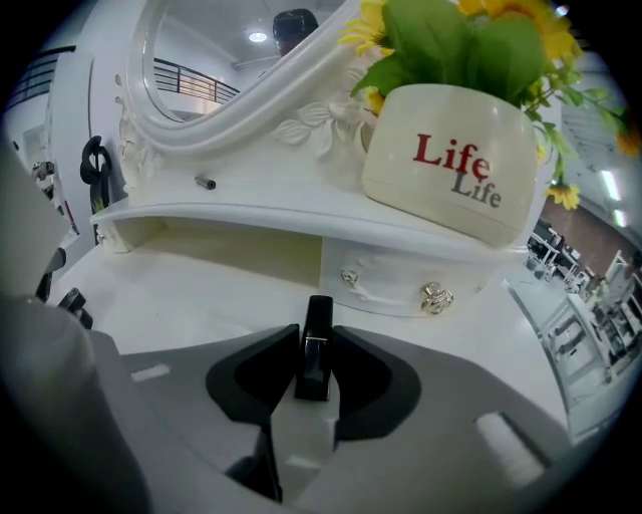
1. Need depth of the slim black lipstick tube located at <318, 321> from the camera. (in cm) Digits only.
10.5
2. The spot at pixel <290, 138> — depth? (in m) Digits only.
0.154
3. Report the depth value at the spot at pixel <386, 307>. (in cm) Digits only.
11.7
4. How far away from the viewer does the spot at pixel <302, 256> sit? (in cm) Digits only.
19.5
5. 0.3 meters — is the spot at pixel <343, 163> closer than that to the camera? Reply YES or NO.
YES
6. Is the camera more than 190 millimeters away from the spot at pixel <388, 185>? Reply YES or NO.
NO
